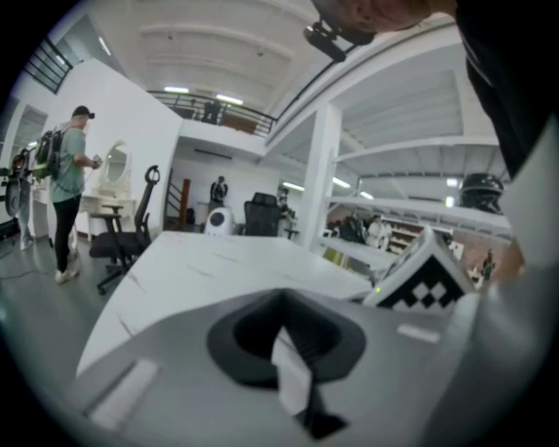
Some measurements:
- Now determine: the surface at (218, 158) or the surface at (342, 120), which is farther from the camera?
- The surface at (218, 158)
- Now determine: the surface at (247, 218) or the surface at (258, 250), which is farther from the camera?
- The surface at (247, 218)
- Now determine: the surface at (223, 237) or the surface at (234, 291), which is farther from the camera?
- The surface at (223, 237)
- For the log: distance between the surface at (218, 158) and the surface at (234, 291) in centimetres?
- 449.1 cm
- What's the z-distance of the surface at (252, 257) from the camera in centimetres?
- 47.2 cm
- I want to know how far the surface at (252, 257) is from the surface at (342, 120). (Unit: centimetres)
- 245.6 cm
